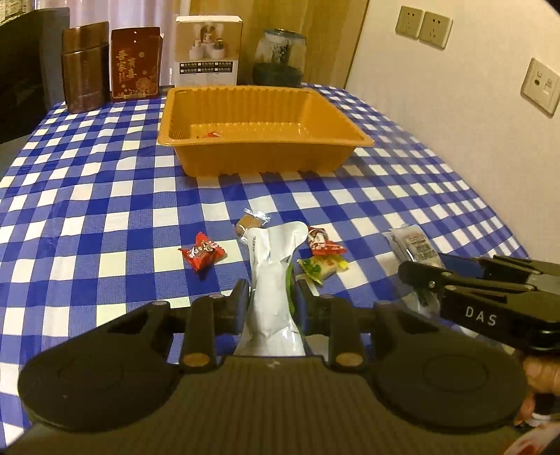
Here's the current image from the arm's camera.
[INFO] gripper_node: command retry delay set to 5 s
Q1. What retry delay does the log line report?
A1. 5 s

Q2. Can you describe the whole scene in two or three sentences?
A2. A table with a checked cloth holds an open orange bin and a few small, brightly wrapped items in front of it. Behind the bin are a brown canister, a brown box, a white box and a jar, with a pale wall on the right. Black gripper parts fill the lower part of the view, and part of a hand shows at the right edge.

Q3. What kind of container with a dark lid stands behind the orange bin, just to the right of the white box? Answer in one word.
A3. Jar

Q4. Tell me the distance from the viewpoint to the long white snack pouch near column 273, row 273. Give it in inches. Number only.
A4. 6.0

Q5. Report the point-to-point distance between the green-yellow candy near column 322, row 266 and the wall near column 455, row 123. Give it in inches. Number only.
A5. 19.7

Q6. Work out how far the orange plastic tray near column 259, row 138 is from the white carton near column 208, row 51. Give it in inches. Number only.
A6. 12.3

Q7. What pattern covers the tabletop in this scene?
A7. Blue and white checks

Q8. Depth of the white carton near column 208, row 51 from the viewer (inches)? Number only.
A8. 17.0

